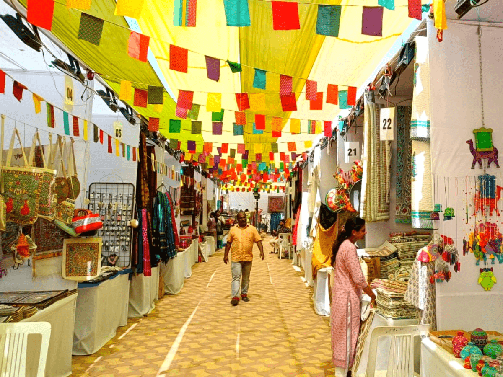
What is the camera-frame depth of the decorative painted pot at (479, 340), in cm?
195.1
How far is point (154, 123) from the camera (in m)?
5.34
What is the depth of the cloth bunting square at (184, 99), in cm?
434.0
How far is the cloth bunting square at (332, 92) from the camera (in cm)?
394.7
